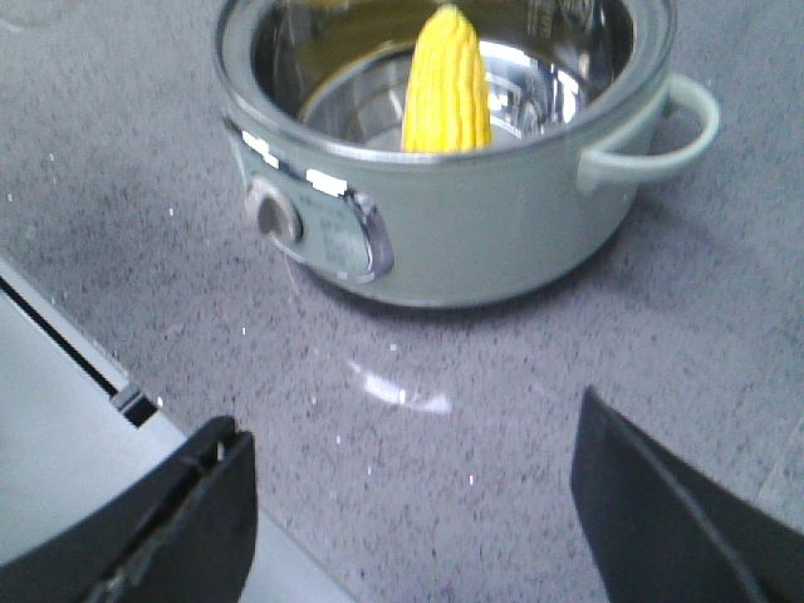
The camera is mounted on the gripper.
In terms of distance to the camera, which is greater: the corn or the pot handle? the corn
